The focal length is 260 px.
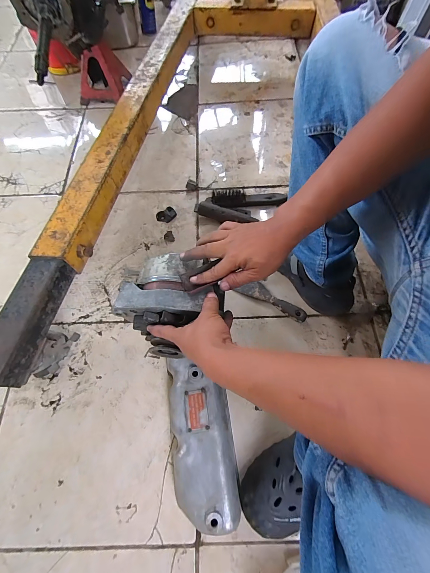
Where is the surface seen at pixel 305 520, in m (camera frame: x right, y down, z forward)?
(0.087, 0.226, 0.251)

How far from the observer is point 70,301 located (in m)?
0.637

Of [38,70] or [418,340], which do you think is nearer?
[418,340]

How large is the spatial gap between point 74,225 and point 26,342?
236mm

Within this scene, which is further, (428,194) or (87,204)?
(87,204)

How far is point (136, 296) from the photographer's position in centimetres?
40.9

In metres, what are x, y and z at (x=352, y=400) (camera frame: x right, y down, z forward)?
(0.093, 0.077, 0.175)

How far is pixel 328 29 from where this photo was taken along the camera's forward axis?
33.8 centimetres

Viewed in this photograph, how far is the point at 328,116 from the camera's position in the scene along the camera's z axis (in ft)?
1.175

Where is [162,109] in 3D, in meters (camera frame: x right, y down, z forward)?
(-0.190, -0.639, 0.935)

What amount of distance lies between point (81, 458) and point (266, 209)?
2.387 feet

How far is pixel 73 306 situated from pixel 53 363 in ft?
0.484

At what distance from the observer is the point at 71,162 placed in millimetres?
839

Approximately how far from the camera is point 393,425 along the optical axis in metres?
0.153

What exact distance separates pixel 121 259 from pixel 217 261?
37.8cm

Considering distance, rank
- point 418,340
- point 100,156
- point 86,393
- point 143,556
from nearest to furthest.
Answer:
1. point 418,340
2. point 143,556
3. point 86,393
4. point 100,156

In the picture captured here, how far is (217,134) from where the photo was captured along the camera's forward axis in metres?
0.875

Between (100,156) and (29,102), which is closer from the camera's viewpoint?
(100,156)

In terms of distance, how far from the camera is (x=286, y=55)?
105.6cm

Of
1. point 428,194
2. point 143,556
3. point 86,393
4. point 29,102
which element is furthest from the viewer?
point 29,102

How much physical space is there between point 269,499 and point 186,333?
0.334 metres

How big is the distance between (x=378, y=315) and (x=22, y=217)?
3.232ft

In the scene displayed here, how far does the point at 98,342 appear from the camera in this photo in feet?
1.953
